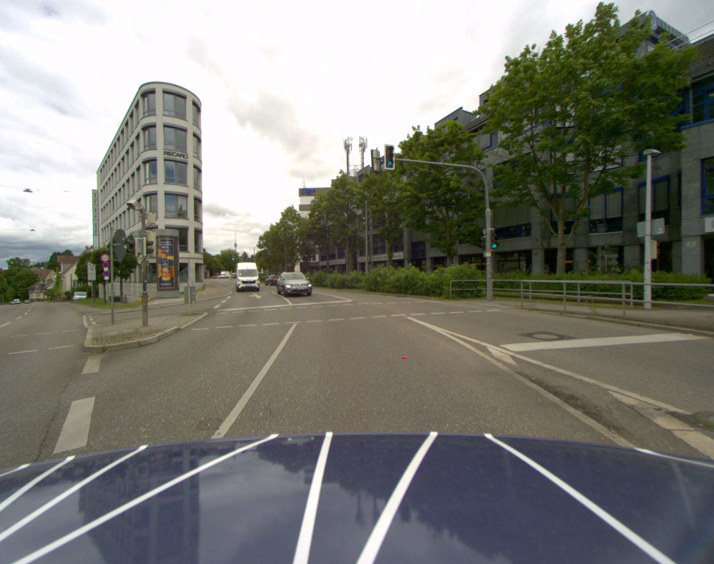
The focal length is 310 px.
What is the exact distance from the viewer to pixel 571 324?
8.96 m

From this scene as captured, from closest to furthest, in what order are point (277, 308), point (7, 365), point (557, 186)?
point (7, 365)
point (277, 308)
point (557, 186)

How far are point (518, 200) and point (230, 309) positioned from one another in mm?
18380

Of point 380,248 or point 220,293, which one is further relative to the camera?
point 380,248

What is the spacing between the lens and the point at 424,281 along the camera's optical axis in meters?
17.8

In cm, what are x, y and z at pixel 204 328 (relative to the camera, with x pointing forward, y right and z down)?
(989, -512, 153)

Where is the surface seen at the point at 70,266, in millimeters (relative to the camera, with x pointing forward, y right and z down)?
(63065, -63648, -3421)

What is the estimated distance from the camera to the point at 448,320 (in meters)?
9.80

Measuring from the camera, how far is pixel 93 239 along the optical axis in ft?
166

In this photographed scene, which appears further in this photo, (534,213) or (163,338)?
(534,213)

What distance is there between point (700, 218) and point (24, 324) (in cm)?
3417

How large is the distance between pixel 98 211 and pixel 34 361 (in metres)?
61.0

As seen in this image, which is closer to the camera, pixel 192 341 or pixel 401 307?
pixel 192 341

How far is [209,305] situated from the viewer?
57.5 ft

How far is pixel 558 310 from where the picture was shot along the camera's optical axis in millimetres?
11879

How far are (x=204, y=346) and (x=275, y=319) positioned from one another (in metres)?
4.21

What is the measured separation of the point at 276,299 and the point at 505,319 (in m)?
13.3

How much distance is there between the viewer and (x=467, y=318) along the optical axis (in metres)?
10.3

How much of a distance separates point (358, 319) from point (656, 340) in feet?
23.1

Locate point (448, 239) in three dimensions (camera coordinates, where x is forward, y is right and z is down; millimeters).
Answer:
(25126, 7054, -3378)

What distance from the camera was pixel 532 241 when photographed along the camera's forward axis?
23833 millimetres

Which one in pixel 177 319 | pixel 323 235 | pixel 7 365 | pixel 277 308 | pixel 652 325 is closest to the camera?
pixel 7 365

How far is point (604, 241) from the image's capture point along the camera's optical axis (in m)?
23.1
